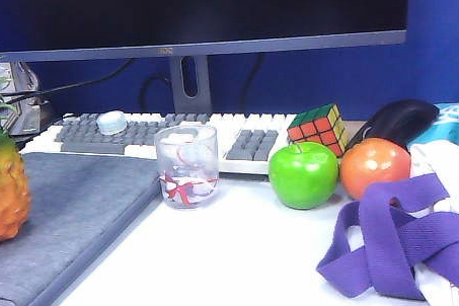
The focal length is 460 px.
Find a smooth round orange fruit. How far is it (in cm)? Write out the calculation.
Pixel: (376, 160)
Edges: (340, 177), (406, 150)
Apparent size = √((406 − 340)² + (177 − 150)²) = 71 px
Actual size ≈ 7.5 cm
Depth = focal length × actual size / apparent size = 460 × 7.5 / 71 = 48.6 cm
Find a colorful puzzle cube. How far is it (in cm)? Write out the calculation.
Pixel: (319, 125)
Edges: (295, 117), (346, 132)
Apparent size = √((346 − 295)² + (132 − 117)²) = 53 px
Actual size ≈ 7.0 cm
Depth = focal length × actual size / apparent size = 460 × 7.0 / 53 = 60.8 cm
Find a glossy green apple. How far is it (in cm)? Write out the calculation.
Pixel: (304, 168)
Edges: (269, 175), (337, 175)
Apparent size = 337 − 269 = 68 px
Actual size ≈ 7.7 cm
Depth = focal length × actual size / apparent size = 460 × 7.7 / 68 = 52.1 cm
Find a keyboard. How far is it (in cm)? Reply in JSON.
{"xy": [249, 138], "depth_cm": 66.4}
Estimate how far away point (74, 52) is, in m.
0.692
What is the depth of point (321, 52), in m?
0.700
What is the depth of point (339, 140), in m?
0.605
